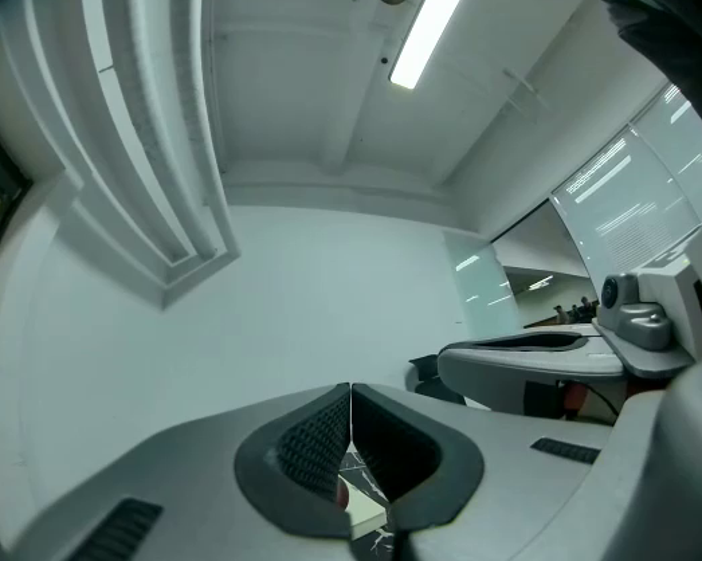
Operator: Tell me the distance from the viewpoint to pixel column 226, row 144.
Robot: 6.2 feet
Operator: What distance separates pixel column 262, row 293 from the camera?
Robot: 4.7 feet
Operator: What distance separates pixel column 337, row 196 from the camera?
Robot: 7.5 feet
Operator: what is distance of pixel column 235, row 189 to the camera
Robot: 6.4 feet
